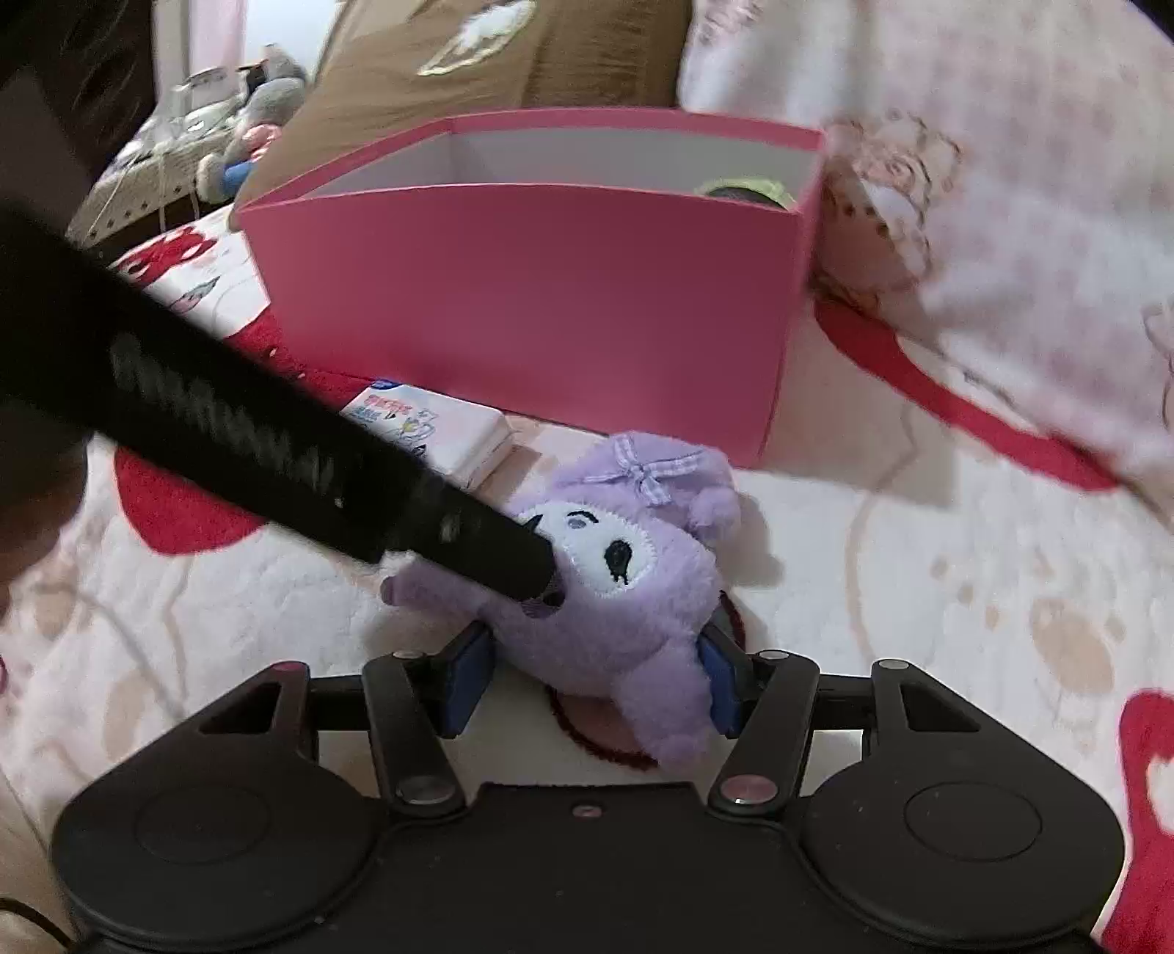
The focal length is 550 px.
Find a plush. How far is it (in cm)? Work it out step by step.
Pixel: (629, 518)
Opposite edges: (537, 678), (679, 441)
Span in pixels = √((679 - 537)² + (678 - 441)²) = 276 px
Real span ≈ 7.9 cm
Depth = focal length · real span / span in pixels = 550 · 7.9 / 276 = 15.7 cm
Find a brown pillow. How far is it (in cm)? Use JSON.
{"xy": [577, 51], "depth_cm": 32.6}
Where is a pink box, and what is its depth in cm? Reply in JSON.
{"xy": [544, 263], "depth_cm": 18.3}
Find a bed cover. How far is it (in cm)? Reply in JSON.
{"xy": [915, 525], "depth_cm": 18.5}
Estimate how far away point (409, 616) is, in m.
0.17
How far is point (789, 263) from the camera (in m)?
0.15
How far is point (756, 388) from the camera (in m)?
0.19
